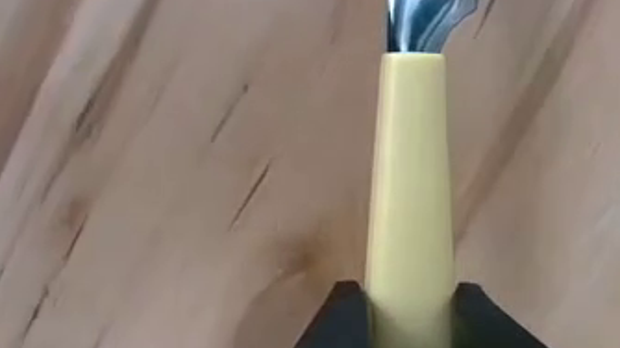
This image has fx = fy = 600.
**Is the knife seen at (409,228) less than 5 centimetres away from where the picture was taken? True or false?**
false

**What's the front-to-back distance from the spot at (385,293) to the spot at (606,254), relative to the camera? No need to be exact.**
Relative to the spot at (385,293), the spot at (606,254) is further back by 5 centimetres.

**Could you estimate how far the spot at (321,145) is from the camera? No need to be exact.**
Seen from the camera, the spot at (321,145) lies at a depth of 13 centimetres.

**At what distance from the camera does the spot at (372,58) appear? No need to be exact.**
Along the camera's viewing axis, the spot at (372,58) is 13 centimetres out.

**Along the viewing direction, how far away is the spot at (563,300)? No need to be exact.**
Along the camera's viewing axis, the spot at (563,300) is 14 centimetres out.

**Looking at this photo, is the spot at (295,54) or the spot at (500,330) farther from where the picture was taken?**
Depth comparison of the spot at (295,54) and the spot at (500,330): the farther is the spot at (295,54).

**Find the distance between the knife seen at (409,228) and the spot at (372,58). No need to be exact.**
Measured point to point, the knife seen at (409,228) and the spot at (372,58) are 5 centimetres apart.

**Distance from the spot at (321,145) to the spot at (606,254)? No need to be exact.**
From the spot at (606,254) to the spot at (321,145) it is 8 centimetres.

